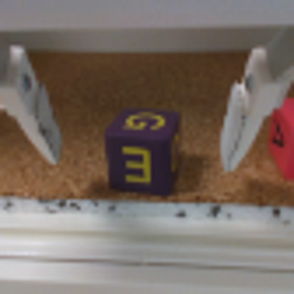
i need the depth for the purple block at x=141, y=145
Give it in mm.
Looking through the camera, the purple block at x=141, y=145 is about 190 mm away.
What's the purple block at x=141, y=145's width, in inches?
The width of the purple block at x=141, y=145 is 1.5 in.
